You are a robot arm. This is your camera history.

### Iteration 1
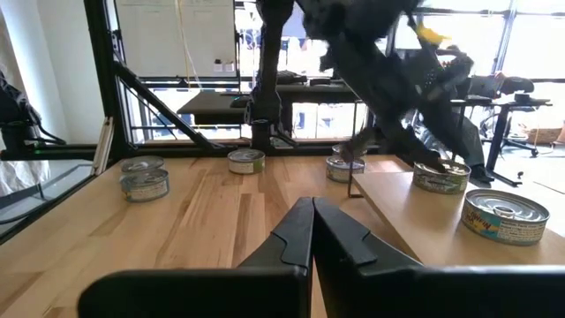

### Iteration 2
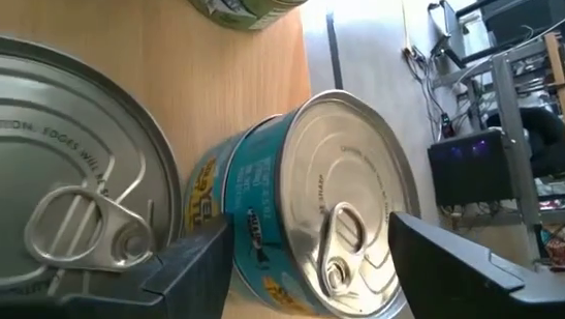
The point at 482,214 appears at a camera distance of 245.0cm.
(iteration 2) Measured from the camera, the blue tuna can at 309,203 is 10.5cm away.
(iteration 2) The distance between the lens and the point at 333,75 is 186.7cm.
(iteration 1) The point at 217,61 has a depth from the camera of 344.9cm.
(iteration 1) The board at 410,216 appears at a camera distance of 39.3cm.
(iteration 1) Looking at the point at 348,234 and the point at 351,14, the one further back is the point at 351,14.
